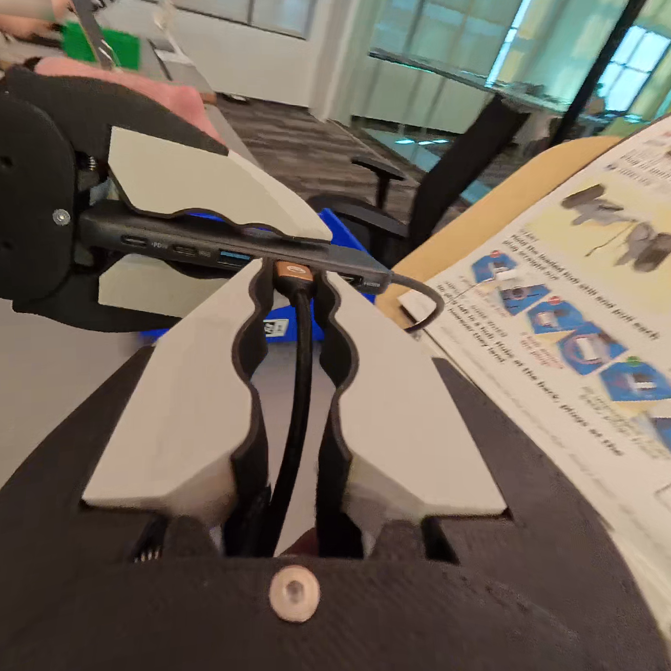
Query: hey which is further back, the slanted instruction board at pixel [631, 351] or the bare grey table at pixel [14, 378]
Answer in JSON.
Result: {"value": "bare grey table"}
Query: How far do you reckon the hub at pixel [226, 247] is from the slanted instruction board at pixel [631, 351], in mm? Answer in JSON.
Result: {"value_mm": 247}
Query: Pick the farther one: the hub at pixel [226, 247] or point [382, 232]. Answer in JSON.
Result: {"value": "point [382, 232]"}
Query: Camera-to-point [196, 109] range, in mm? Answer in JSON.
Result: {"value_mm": 176}
